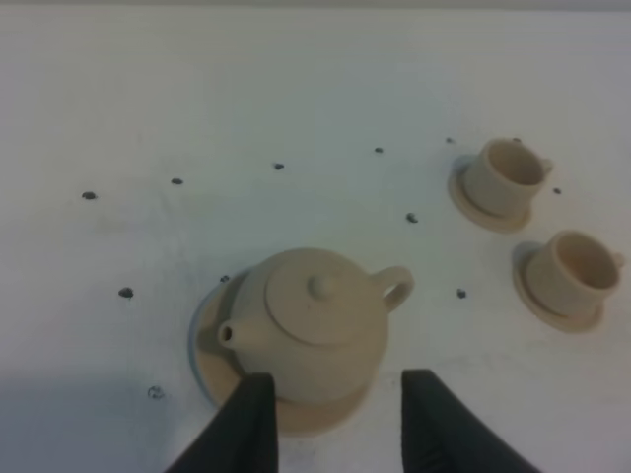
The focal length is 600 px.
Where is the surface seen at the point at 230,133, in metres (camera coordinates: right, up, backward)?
(-0.065, 0.076, -0.428)

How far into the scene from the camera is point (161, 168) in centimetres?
38.9

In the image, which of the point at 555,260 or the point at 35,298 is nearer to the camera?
the point at 35,298

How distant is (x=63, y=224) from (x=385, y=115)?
26.7cm

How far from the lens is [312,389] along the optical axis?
0.964 ft

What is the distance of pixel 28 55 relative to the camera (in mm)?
406

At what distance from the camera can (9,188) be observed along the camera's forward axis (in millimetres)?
344

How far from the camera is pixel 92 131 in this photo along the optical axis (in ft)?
1.267

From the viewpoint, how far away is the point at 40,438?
28.1cm

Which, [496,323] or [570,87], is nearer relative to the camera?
[496,323]

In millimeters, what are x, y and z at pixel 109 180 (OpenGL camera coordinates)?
(-130, 36, -370)

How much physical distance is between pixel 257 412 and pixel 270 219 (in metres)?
0.298

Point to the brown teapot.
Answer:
[311, 319]

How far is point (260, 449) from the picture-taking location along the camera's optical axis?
10.2 centimetres

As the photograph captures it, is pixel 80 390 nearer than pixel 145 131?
Yes

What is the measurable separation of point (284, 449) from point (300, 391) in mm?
43

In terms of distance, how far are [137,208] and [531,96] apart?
392 mm

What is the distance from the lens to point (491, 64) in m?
0.584
